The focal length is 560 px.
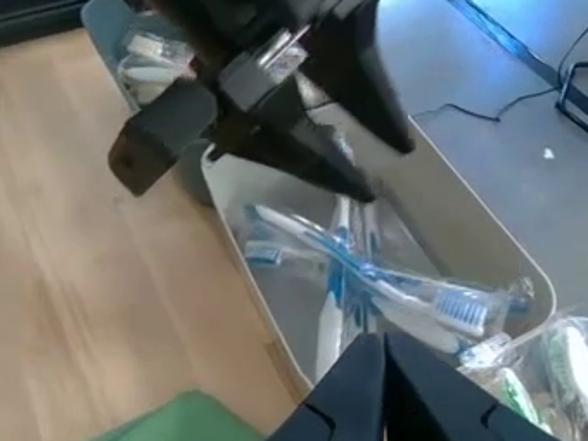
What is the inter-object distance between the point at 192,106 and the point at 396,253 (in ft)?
0.680

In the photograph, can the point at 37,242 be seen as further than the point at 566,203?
No

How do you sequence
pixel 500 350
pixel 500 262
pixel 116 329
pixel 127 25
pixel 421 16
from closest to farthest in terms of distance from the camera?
pixel 500 350
pixel 500 262
pixel 116 329
pixel 127 25
pixel 421 16

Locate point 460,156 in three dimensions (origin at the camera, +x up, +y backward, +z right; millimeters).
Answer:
(193, -1679, 509)

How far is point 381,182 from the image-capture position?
40.9 centimetres

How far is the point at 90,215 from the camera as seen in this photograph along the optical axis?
0.424m

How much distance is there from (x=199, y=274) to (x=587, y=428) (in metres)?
0.254

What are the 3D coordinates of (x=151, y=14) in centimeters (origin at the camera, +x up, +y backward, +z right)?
(17.2, -49.1, -11.9)

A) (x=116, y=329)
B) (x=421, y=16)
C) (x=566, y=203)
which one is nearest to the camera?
(x=116, y=329)

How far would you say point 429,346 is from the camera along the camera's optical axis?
30.6 cm

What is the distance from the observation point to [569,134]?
174.3 cm

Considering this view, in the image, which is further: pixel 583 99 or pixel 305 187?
pixel 583 99

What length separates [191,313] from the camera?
1.206ft

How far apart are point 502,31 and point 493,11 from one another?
0.142 m

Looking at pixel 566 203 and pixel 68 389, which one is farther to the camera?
pixel 566 203

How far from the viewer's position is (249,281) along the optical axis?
1.097ft

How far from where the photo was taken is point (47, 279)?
1.268 feet

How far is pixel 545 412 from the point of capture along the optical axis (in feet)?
0.795

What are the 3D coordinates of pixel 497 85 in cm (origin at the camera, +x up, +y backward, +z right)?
(46.2, -190.0, 70.0)

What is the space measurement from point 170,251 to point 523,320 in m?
0.241

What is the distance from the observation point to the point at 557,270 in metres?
1.408

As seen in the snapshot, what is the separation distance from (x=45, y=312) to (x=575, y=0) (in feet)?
8.118

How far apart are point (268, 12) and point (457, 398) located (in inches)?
8.19
